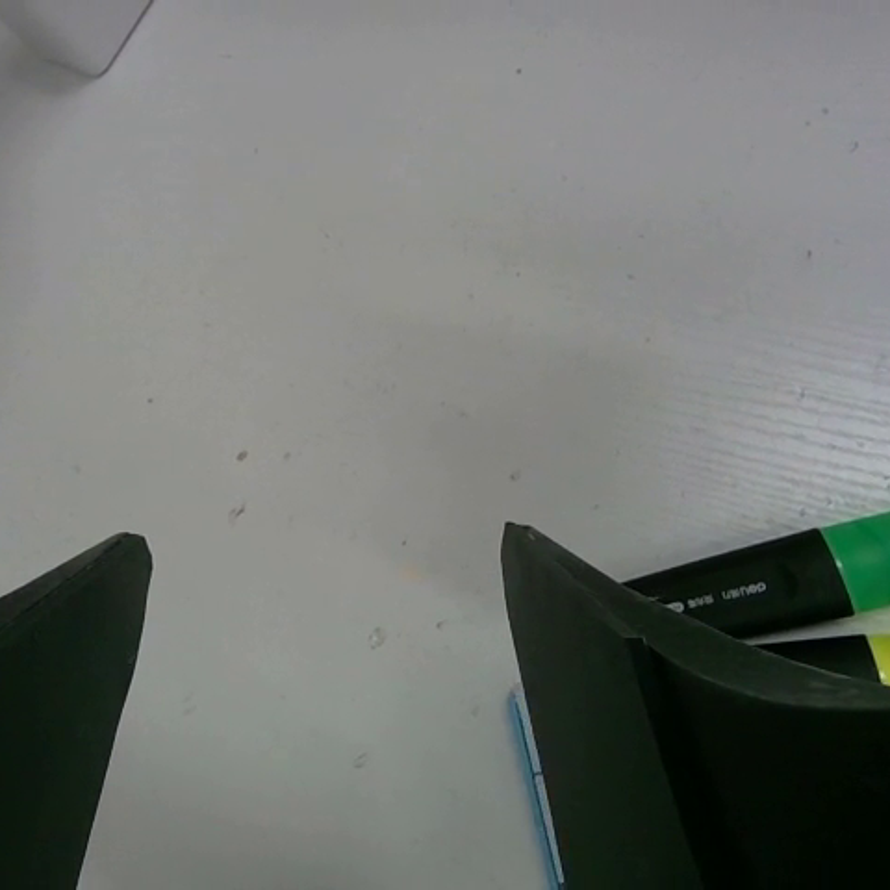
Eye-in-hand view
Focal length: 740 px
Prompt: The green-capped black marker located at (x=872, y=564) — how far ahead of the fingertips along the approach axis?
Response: Around 2.9 centimeters to go.

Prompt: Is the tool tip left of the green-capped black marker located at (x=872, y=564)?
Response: Yes

